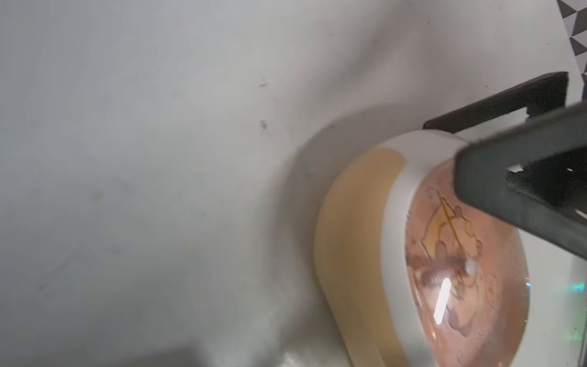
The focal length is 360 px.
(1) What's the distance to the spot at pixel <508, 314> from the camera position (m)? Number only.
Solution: 0.13
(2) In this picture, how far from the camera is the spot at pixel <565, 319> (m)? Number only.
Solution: 0.25
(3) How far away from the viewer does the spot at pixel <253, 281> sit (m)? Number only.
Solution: 0.12
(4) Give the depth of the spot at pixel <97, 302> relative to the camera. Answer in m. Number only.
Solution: 0.10
